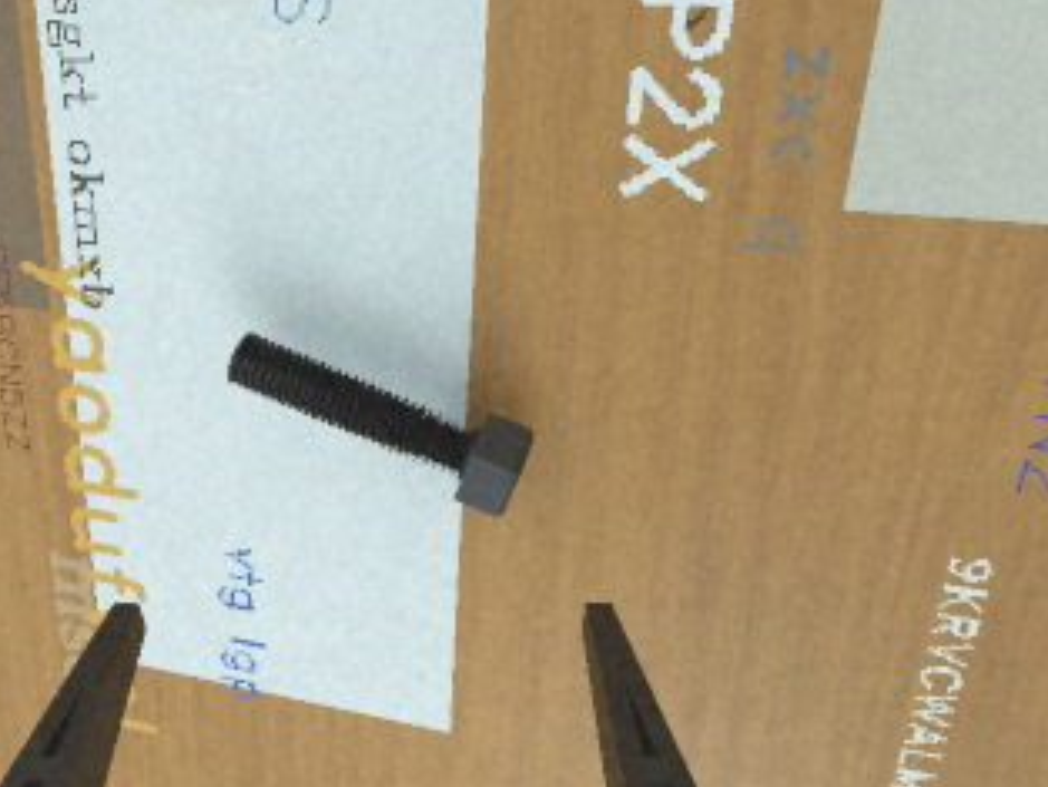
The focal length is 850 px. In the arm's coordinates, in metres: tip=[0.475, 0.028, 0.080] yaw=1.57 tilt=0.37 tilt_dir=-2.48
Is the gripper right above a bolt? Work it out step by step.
Bolt: at (390, 420)
Spot straight below the gripper: (439, 457)
Error right in the image ≈ -0.010 m
Error up in the image ≈ 0.007 m
Image right, in the arm's axes = (cos(yaw), sin(yaw)) = (cos(1.57), sin(1.57)) = (0.001, 1.000)
Image up, in the arm's axes = (-sin(yaw), cos(yaw)) = (-1.000, 0.001)
Move = error right × image right + error up × image up = -0.010 × (0.001, 1.000) + 0.007 × (-1.000, 0.001) = (-0.007, -0.010) m
New position = tip + move = (0.475, 0.028) + (-0.007, -0.010) = (0.468, 0.018) m
Length of the move = √((-0.007)² + (-0.010)²) = 0.012 m
Lined up (within 0.02 m)? 0.012 < 0.02, so yes
